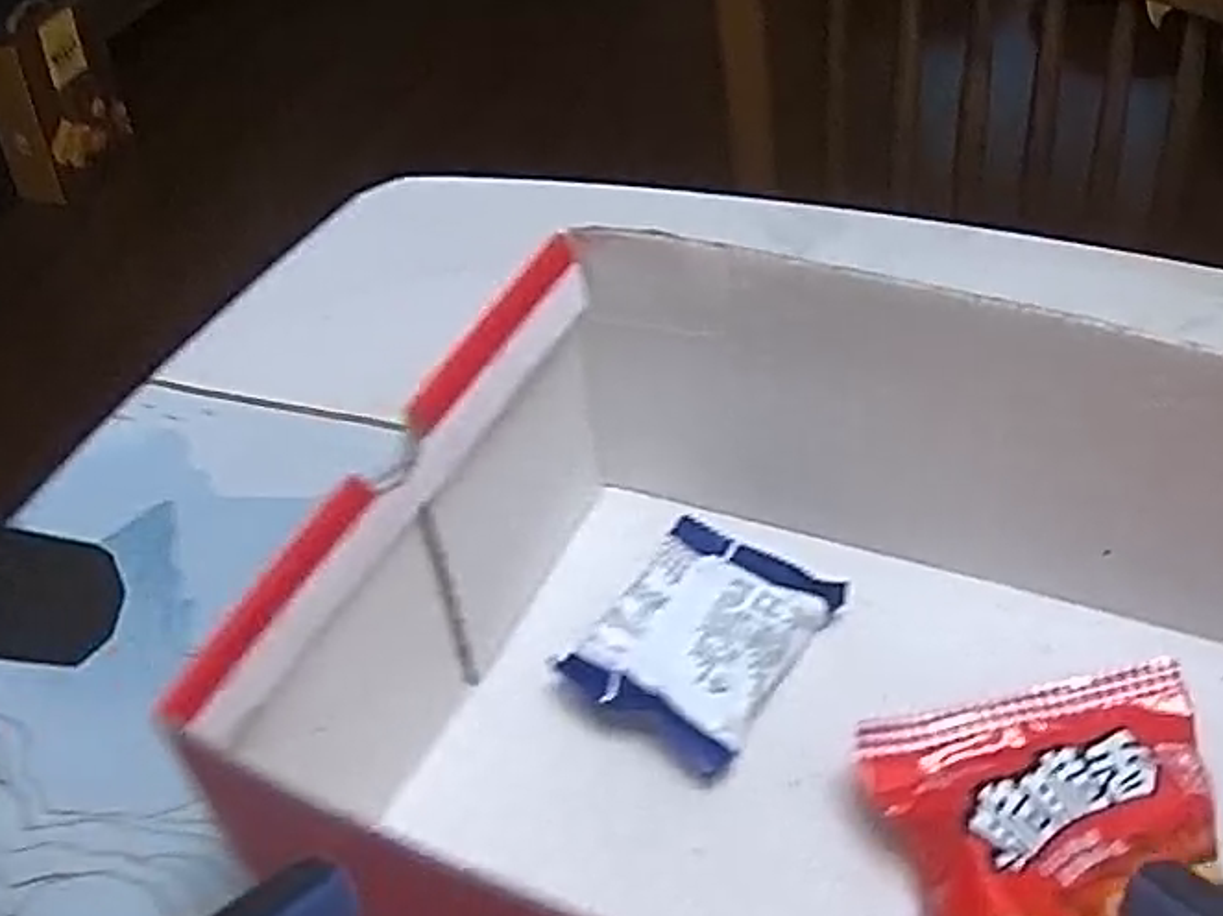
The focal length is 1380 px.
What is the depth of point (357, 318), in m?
0.577
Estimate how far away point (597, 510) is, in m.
0.484
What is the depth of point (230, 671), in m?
0.310
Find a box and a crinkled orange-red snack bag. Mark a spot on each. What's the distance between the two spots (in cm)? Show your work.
Box: pixel (50, 106), depth ≈ 205.6 cm
Crinkled orange-red snack bag: pixel (1026, 806), depth ≈ 35.9 cm
Gap in the image plane ≈ 152.6 cm
Depth gap = 205.6 - 35.9 = 169.7 cm
Straight-line distance = √(gap in the image plane² + depth gap²) = √(152.6² + 169.7²) = 228.2 cm
